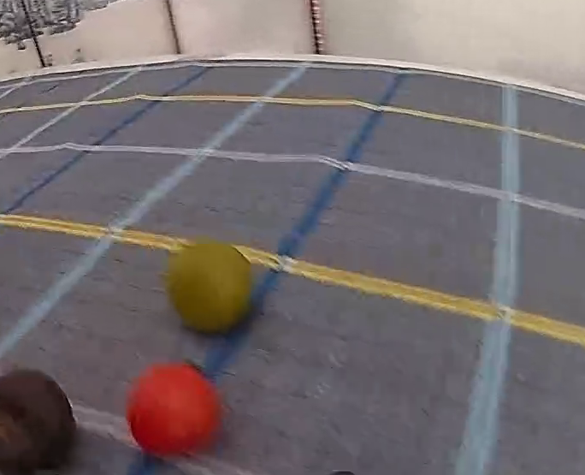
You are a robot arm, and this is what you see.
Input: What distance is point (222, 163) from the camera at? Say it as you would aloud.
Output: thirty-five centimetres
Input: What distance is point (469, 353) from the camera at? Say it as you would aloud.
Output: twenty centimetres
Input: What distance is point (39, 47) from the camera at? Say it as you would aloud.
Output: one hundred thirty-seven centimetres
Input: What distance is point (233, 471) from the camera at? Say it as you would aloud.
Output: sixteen centimetres
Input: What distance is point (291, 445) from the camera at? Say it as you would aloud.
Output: seventeen centimetres
